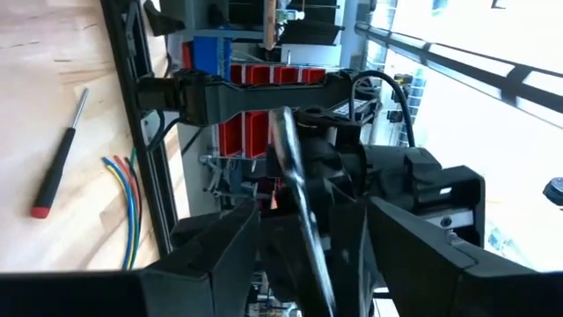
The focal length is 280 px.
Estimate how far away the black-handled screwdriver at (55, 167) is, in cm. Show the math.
Real span: about 17.0 cm
Endpoints: (37, 217), (86, 88)
Span in the image = sqrt((86 - 37)^2 + (217 - 88)^2) = 138 px
Distance = focal length * real span / span in the image = 280 * 17.0 / 138 = 34.5 cm
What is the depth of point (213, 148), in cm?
374.3
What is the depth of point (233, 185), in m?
4.07
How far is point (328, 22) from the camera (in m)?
3.99
